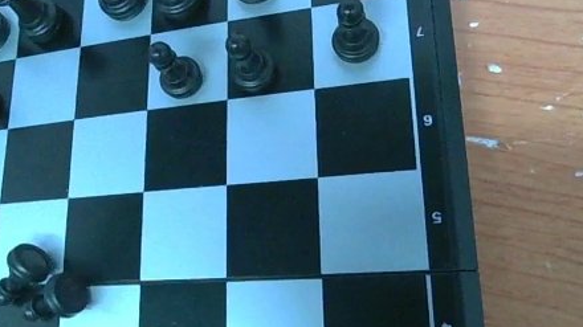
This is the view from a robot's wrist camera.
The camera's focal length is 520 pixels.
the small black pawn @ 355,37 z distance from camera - 168 millimetres
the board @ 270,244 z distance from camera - 170 millimetres
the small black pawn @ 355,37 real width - 15 millimetres
